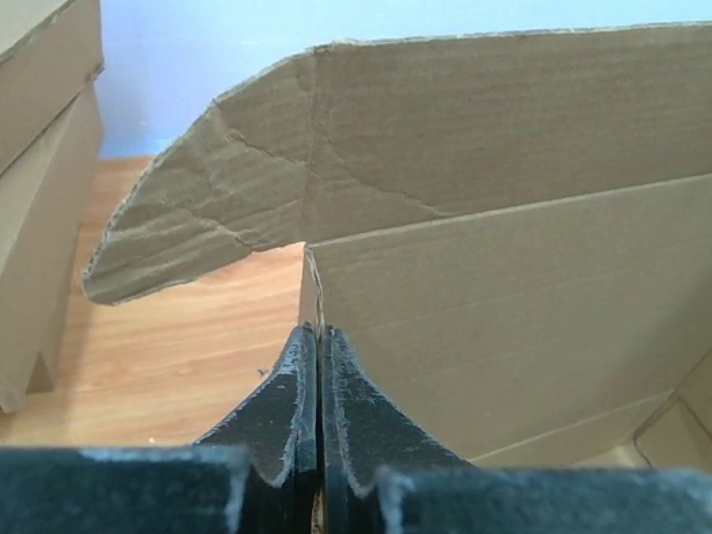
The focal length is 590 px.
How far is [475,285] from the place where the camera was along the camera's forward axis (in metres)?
0.182

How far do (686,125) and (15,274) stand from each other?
0.304m

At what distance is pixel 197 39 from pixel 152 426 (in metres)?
0.341

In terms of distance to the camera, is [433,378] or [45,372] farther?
[45,372]

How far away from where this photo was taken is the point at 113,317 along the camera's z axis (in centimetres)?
42.4

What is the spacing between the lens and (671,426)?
348 mm

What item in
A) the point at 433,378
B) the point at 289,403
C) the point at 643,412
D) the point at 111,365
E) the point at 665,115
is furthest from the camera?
the point at 111,365

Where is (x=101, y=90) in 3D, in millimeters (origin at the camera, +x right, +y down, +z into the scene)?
(-232, -161, 521)

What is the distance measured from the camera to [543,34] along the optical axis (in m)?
0.122

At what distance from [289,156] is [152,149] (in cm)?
50.5

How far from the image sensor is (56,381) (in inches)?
14.89

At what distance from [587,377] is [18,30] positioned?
359 mm

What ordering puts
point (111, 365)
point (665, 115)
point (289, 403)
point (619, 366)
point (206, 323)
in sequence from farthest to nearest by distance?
point (206, 323)
point (111, 365)
point (619, 366)
point (665, 115)
point (289, 403)

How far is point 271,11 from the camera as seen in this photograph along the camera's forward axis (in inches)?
20.68

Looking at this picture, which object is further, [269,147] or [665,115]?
[665,115]

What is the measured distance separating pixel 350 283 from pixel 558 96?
68mm

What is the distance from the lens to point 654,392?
32.7 cm

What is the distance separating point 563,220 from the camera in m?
0.174

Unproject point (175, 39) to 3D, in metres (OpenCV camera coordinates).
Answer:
(-0.160, -0.202, 0.512)

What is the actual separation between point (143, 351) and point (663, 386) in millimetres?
329

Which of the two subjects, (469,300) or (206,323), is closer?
(469,300)

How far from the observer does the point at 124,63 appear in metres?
0.510

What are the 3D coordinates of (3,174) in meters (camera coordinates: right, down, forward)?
(-0.206, -0.054, 0.331)
